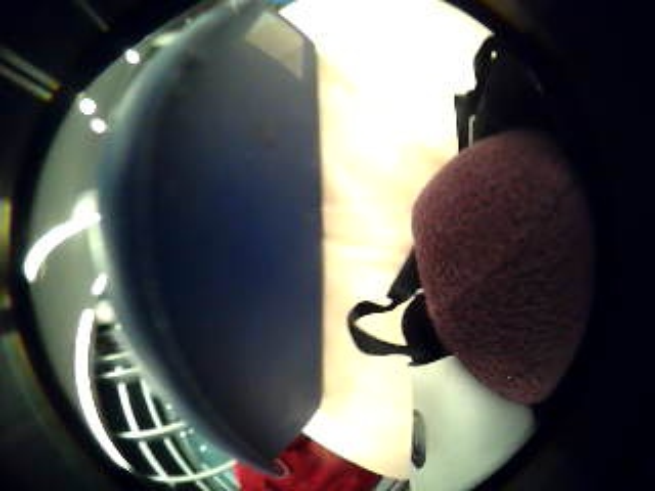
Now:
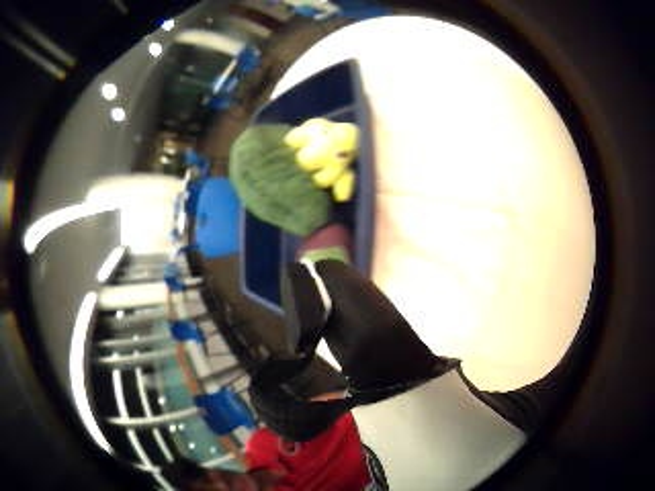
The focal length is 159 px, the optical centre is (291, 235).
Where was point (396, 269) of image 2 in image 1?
[366, 376]
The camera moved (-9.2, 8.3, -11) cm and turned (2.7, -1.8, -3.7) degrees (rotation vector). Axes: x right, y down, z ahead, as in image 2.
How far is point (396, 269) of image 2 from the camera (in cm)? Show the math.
Match in image 1: (366, 376)
Lens distortion: too large to triangulate
Estimated depth: about 20.1 cm
